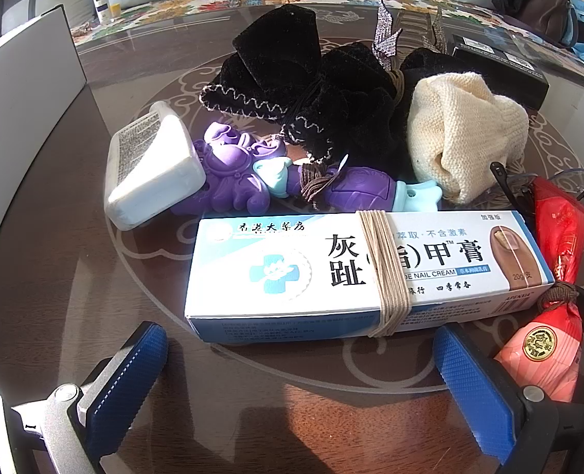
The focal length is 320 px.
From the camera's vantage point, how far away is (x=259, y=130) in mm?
186

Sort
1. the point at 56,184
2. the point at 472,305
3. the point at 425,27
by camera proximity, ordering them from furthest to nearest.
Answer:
the point at 425,27
the point at 56,184
the point at 472,305

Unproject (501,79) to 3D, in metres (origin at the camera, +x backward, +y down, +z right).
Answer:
(-0.216, -0.144, 0.191)

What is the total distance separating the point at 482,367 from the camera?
0.247ft

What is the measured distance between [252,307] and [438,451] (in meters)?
0.084

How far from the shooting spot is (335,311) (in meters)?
0.092

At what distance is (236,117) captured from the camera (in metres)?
0.196

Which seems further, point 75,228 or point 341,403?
point 75,228

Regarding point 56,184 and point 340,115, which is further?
point 56,184

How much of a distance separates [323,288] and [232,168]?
0.237 ft

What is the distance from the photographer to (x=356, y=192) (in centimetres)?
12.7

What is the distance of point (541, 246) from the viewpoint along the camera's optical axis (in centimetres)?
11.3

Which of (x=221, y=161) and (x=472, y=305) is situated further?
(x=221, y=161)

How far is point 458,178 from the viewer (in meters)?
0.115

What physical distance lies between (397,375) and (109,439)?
0.319 ft

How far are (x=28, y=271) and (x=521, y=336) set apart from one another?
0.776 feet

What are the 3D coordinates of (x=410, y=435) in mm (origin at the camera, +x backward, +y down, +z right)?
(-90, 70, 41)

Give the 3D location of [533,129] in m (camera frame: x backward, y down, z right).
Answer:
(-0.198, -0.091, 0.203)

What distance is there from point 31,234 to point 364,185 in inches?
7.49

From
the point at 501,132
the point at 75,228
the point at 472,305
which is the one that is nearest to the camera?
the point at 472,305

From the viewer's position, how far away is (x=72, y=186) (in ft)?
0.541

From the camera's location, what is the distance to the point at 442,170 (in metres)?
0.119
